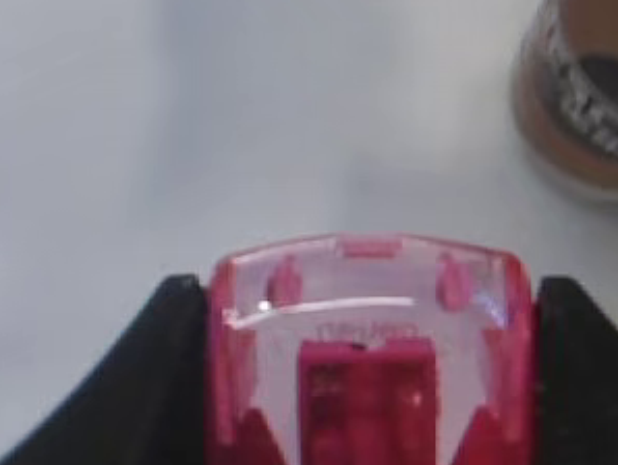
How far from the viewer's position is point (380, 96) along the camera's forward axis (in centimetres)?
27.4

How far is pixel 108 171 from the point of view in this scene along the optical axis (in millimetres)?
274

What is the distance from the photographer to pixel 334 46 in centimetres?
27.6

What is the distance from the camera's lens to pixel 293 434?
0.383 ft

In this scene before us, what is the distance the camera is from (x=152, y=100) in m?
0.28

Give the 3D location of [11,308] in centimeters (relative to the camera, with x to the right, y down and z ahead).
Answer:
(-7.5, 1.8, 26.9)

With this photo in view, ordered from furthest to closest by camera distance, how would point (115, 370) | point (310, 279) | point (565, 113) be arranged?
point (565, 113) → point (310, 279) → point (115, 370)

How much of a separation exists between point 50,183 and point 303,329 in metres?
0.17

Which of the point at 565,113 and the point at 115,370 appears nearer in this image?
the point at 115,370

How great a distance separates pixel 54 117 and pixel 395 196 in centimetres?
9.4

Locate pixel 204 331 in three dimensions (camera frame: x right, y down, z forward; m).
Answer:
(-0.011, 0.010, 0.107)

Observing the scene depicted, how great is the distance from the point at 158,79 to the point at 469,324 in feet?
0.59

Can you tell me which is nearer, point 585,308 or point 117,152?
point 585,308

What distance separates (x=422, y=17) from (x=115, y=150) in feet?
0.30

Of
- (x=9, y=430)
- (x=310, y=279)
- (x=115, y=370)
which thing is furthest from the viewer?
(x=9, y=430)

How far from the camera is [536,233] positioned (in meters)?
0.27

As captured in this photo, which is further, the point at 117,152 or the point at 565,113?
the point at 117,152

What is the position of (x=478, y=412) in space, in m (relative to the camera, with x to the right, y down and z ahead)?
(0.019, 0.020, 0.115)

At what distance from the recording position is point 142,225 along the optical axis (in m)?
0.27

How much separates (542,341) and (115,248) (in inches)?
7.18

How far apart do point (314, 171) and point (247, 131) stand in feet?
0.07

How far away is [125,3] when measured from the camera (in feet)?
0.92

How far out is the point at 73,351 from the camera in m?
0.27
